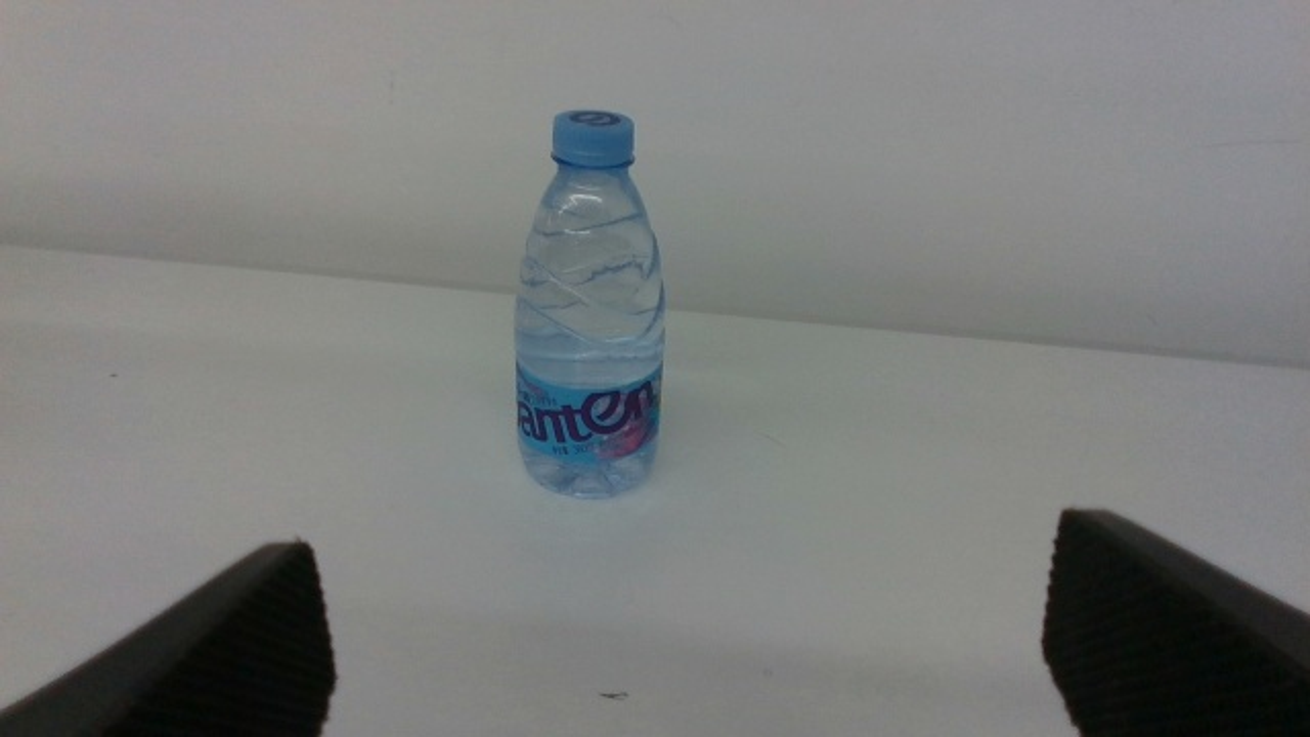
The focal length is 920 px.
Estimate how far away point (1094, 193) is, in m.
0.58
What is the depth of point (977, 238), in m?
0.60
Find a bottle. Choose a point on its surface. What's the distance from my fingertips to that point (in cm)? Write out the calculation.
Where the fingertips would meet: pixel (697, 622), depth: about 11.9 cm
Bottle: pixel (588, 308), depth: about 35.8 cm
Forward = object depth - fingertip depth = 35.8 - 11.9 = 23.9 cm
Right of the fingertips: about -2.7 cm
Down from the fingertips: about -5.7 cm
Total distance = sqrt(forward^2 + right^2 + down^2) = sqrt(23.9^2 + (-2.7)^2 + (-5.7)^2) = 24.7 cm
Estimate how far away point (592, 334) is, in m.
0.36
